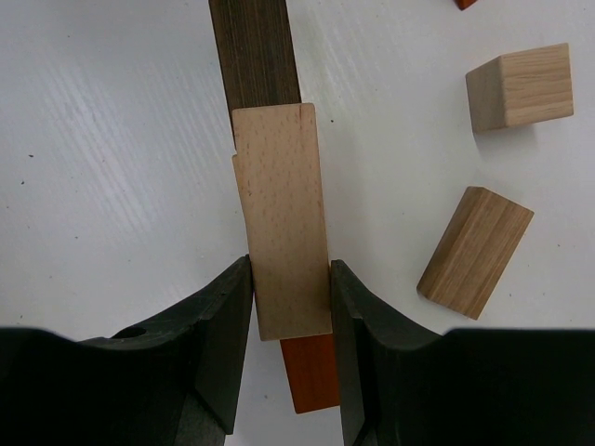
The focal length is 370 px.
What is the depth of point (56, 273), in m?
0.180
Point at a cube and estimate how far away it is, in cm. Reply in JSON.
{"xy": [522, 88], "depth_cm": 14.8}
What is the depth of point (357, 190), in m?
0.180
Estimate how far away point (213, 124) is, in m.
0.173
